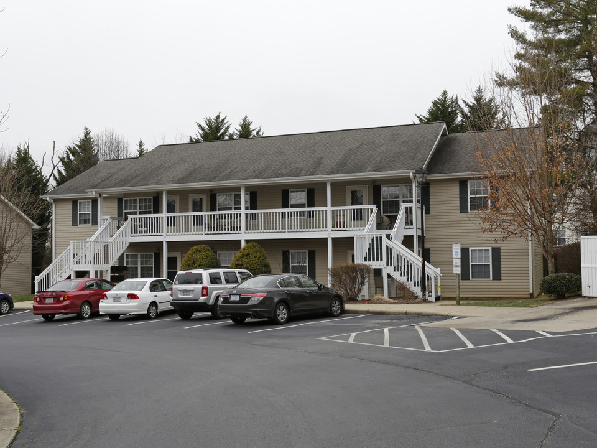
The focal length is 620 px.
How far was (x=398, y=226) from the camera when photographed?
80.2 feet

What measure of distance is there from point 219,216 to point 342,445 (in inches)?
906

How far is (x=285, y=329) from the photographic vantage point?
52.8 ft

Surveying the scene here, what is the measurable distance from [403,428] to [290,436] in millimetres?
1234

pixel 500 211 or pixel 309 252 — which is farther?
pixel 309 252

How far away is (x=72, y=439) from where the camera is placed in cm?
668

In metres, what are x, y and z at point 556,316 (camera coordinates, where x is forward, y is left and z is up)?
(16.14, -6.71, -2.40)

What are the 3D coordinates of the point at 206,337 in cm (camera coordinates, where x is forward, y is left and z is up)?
(1513, 225, -276)

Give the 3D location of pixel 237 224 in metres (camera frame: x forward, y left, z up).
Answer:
(28.72, 2.83, -0.04)

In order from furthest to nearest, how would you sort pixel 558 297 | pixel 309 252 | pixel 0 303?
pixel 309 252 → pixel 0 303 → pixel 558 297

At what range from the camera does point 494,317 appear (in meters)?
16.7

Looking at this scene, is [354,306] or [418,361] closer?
[418,361]

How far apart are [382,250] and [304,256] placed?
667 centimetres

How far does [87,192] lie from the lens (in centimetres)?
3224

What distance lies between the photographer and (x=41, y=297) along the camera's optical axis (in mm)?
20981

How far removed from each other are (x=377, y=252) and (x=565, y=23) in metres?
15.9

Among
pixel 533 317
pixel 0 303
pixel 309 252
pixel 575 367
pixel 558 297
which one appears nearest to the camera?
pixel 575 367

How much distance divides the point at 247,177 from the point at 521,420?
22291 millimetres

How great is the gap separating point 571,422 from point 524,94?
59.0 ft

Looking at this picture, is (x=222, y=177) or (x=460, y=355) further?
(x=222, y=177)

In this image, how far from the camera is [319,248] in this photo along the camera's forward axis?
28652 mm

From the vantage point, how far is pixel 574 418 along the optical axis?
268 inches

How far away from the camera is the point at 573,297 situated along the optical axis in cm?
2039
